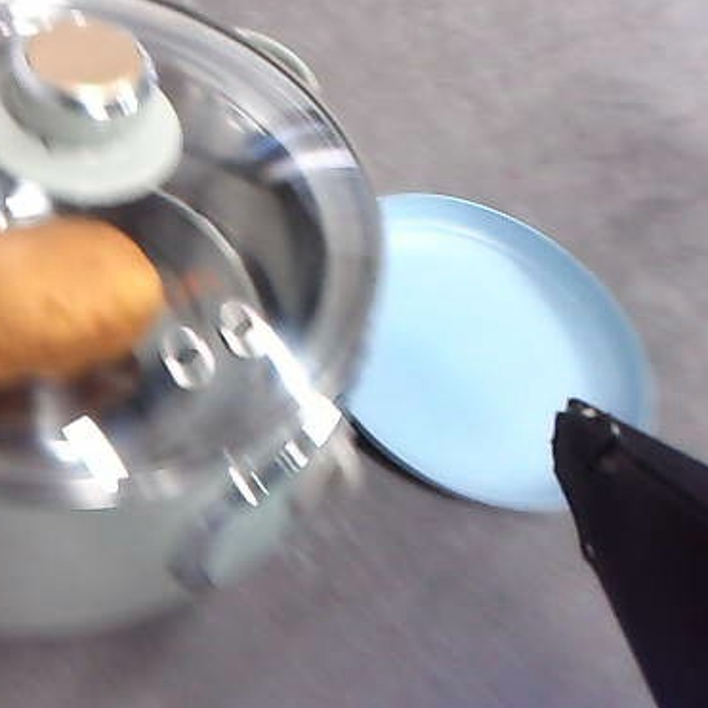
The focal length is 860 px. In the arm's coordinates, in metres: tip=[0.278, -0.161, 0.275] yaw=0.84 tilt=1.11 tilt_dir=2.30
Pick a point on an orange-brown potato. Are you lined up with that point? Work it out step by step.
Orange-brown potato: at (41, 298)
Where the gripper would land if lowered straight down: below the image
Gap right in the image ≈ -0.057 m
Gap up in the image ≈ 0.143 m
Image right, in the arm's axes = (cos(yaw), sin(yaw)) = (cos(0.84), sin(0.84)) = (0.667, 0.745)
Image up, in the arm's axes = (-sin(yaw), cos(yaw)) = (-0.745, 0.667)
Move = gap right · image right + gap up · image up = -0.057 · (0.667, 0.745) + 0.143 · (-0.745, 0.667) = (-0.145, 0.053) m
New position = tip + move = (0.278, -0.161) + (-0.145, 0.053) = (0.133, -0.108) m
Distance to move = √((-0.145)² + 0.053²) = 0.154 m
Lined up (within 0.02 m)? 0.154 ≥ 0.02, so no
